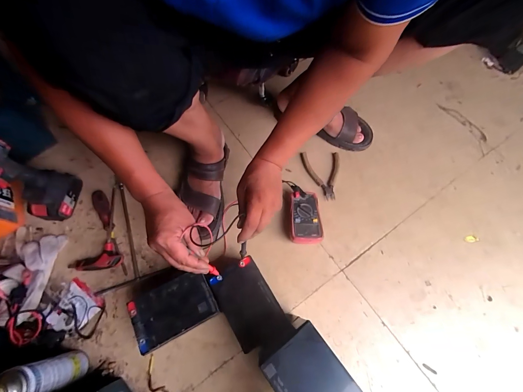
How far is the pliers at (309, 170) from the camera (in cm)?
69.2
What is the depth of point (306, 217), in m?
0.598
